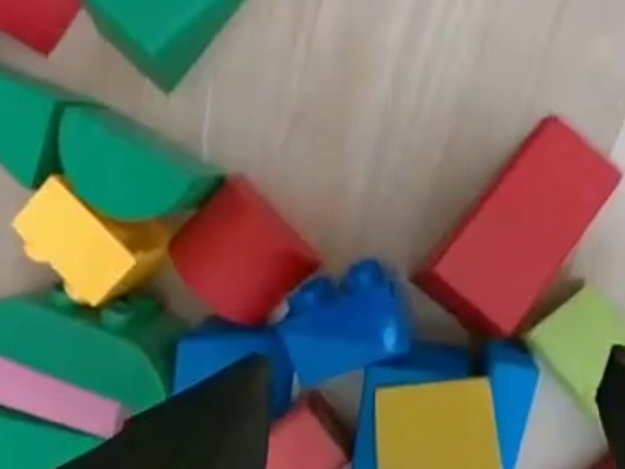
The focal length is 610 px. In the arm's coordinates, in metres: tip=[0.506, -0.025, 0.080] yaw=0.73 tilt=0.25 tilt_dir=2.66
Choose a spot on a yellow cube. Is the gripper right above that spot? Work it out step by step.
Yellow cube: pixel (435, 417)
Spot straight below the gripper: (434, 304)
Offset right in the image ≈ 0.001 m
Offset up in the image ≈ -0.023 m
Image right, in the arm's axes = (cos(yaw), sin(yaw)) = (cos(0.73), sin(0.73)) = (0.745, 0.667)
Image up, in the arm's axes = (-sin(yaw), cos(yaw)) = (-0.667, 0.745)
Move = offset right × image right + offset up × image up = 0.001 × (0.745, 0.667) + (-0.023) × (-0.667, 0.745) = (0.016, -0.016) m
New position = tip + move = (0.506, -0.025) + (0.016, -0.016) = (0.522, -0.041) m
Length of the move = √(0.016² + (-0.016)²) = 0.023 m
Lined up (within 0.02 m)? 0.023 ≥ 0.02, so no
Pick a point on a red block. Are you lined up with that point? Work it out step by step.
Red block: pixel (489, 270)
Spot straight below the gripper: (434, 304)
Offset right in the image ≈ 0.013 m
Offset up in the image ≈ 0.012 m
Image right, in the arm's axes = (cos(yaw), sin(yaw)) = (cos(0.73), sin(0.73)) = (0.745, 0.667)
Image up, in the arm's axes = (-sin(yaw), cos(yaw)) = (-0.667, 0.745)
Move = offset right × image right + offset up × image up = 0.013 × (0.745, 0.667) + 0.012 × (-0.667, 0.745) = (0.002, 0.018) m
New position = tip + move = (0.506, -0.025) + (0.002, 0.018) = (0.508, -0.007) m
Length of the move = √(0.002² + 0.018²) = 0.018 m
Lined up (within 0.02 m)? 0.018 < 0.02, so yes
